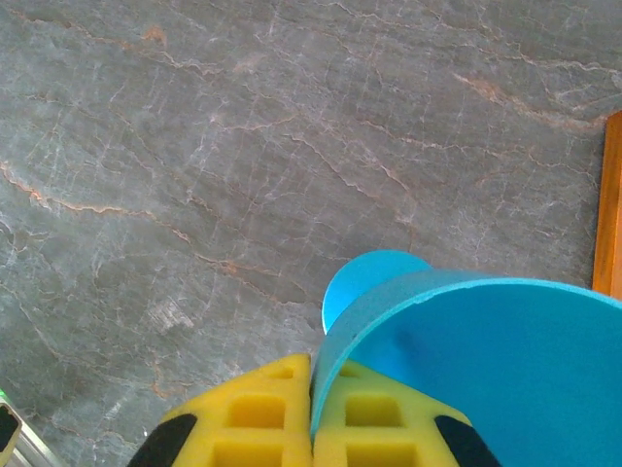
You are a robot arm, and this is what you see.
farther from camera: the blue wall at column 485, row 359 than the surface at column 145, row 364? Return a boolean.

false

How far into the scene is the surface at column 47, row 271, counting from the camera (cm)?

~27.9 centimeters

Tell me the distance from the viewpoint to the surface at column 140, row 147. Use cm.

~27.5 centimeters

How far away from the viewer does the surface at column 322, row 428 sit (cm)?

~6.0 centimeters

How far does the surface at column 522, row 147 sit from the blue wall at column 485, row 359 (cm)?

~18.2 centimeters

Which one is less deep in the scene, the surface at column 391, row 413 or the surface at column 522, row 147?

the surface at column 391, row 413

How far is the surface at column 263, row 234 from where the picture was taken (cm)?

~26.2 centimeters

